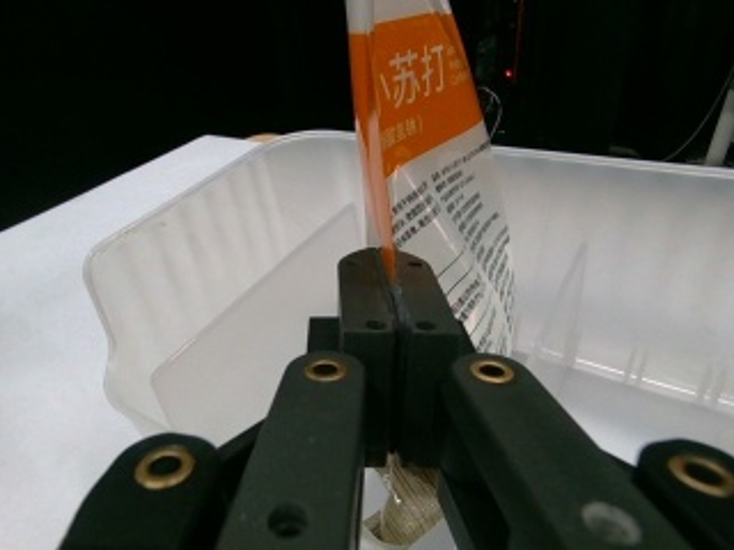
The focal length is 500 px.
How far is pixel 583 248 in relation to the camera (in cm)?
19.3

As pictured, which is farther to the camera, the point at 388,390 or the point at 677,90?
the point at 677,90

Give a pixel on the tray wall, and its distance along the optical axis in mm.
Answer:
(196, 264), 201 mm

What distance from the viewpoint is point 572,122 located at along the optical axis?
1.593 metres

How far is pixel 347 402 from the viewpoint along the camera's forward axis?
6.6 centimetres

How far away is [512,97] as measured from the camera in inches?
71.12

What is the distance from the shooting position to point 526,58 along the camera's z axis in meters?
1.744

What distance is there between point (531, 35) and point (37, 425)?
184.2 centimetres

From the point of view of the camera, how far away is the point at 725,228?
0.550 ft

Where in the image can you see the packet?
[425, 127]

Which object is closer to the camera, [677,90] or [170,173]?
[170,173]

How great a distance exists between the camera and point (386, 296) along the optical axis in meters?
0.094

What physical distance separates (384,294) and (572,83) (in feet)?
5.535

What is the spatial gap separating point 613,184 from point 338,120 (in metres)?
1.331

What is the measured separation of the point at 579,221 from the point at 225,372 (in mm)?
141

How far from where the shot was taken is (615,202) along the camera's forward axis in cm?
18.0

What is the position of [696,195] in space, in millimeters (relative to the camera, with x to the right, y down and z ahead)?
(106, -26, 167)

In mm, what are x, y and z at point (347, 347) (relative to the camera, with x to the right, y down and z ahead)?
(-3, 12, 82)
